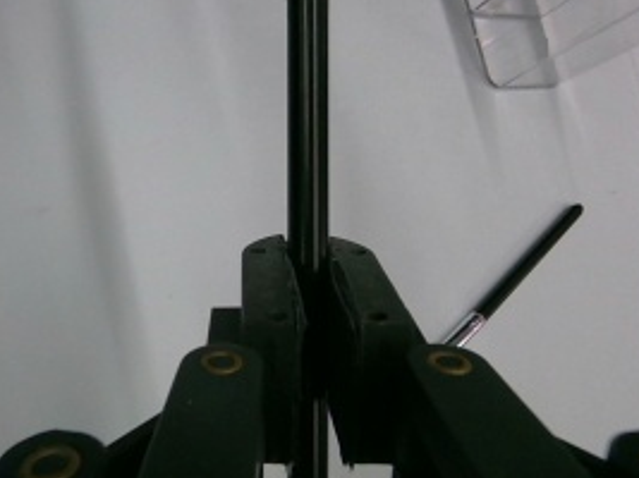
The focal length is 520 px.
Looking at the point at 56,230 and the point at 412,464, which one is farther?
the point at 56,230

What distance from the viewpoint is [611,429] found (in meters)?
0.28

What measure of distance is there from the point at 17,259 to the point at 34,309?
0.02m

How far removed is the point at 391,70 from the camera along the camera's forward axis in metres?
0.26

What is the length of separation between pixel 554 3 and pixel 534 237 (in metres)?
0.11

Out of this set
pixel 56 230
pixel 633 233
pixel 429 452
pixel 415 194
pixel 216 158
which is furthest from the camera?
pixel 633 233

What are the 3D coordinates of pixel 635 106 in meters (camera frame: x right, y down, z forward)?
(0.197, -0.083, 0.353)

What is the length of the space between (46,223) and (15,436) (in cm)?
6.9

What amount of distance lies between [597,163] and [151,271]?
266 millimetres

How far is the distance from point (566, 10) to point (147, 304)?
224mm

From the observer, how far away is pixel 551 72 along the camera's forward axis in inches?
11.35

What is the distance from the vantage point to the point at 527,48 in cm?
26.8

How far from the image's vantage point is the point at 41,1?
0.18 m

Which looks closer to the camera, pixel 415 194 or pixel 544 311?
pixel 415 194

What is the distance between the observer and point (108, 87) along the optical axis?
0.615 ft

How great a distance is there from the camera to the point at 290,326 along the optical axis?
2.71 inches

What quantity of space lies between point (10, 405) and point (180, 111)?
0.397 ft

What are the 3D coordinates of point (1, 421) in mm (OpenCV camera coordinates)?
(-98, 57, 149)

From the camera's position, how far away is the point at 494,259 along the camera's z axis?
0.877 feet

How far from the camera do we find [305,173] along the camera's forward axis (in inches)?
3.20

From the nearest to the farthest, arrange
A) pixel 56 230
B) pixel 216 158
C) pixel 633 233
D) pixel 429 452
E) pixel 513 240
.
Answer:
pixel 429 452 → pixel 56 230 → pixel 216 158 → pixel 513 240 → pixel 633 233

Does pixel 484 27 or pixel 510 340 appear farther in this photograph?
pixel 484 27

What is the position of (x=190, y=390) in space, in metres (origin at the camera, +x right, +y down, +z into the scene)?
(-0.015, 0.018, 0.059)
